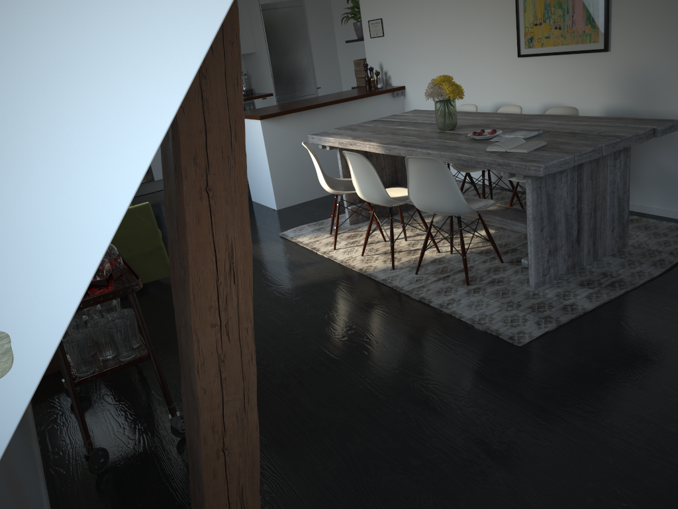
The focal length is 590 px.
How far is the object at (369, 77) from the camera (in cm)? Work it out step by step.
Edges: (366, 62), (370, 89)
Physical size ≈ 29.7 cm
Apparent size = √((370 - 366)² + (89 - 62)²) = 27 px
Depth = focal length × physical size / apparent size = 590 × 29.7 / 27 = 649.0 cm
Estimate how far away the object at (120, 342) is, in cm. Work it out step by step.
Edges: (115, 320), (131, 359)
Physical size ≈ 16.8 cm
Apparent size = √((131 - 115)² + (359 - 320)²) = 42 px
Depth = focal length × physical size / apparent size = 590 × 16.8 / 42 = 236.0 cm
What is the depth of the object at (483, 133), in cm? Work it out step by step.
Edges: (472, 134), (496, 130)
Physical size ≈ 15.5 cm
Apparent size = √((496 - 472)² + (134 - 130)²) = 24 px
Depth = focal length × physical size / apparent size = 590 × 15.5 / 24 = 381.0 cm
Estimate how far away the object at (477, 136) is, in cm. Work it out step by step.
Edges: (467, 135), (487, 136)
Physical size ≈ 12.6 cm
Apparent size = √((487 - 467)² + (136 - 135)²) = 20 px
Depth = focal length × physical size / apparent size = 590 × 12.6 / 20 = 371.7 cm
